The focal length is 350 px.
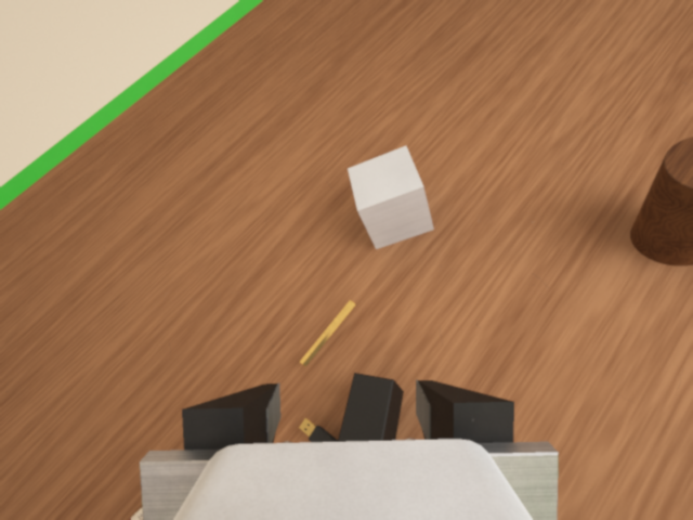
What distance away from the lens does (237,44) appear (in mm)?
808

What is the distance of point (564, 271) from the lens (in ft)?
0.891

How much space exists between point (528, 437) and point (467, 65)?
0.439 m

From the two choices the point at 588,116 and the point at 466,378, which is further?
the point at 588,116

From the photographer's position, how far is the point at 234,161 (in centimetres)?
52.9

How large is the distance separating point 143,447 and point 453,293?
303 mm

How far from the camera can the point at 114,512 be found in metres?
0.289

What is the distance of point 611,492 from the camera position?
0.196m

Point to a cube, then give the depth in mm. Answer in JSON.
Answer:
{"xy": [391, 197], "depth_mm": 296}

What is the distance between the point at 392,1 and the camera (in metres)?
0.650

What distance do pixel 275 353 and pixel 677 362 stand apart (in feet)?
0.944

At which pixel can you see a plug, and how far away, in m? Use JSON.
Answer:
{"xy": [316, 432], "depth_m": 0.258}

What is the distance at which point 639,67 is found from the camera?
1.176ft

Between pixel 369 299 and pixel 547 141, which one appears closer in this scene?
pixel 369 299

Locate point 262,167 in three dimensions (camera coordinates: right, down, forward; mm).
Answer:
(-118, -130, 495)

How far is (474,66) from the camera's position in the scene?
454 mm

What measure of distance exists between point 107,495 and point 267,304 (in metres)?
0.206

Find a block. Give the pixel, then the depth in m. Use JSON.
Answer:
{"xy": [371, 410], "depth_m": 0.232}

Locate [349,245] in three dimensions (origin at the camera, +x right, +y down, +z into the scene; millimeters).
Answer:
(3, -15, 361)

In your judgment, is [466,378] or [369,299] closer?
[466,378]
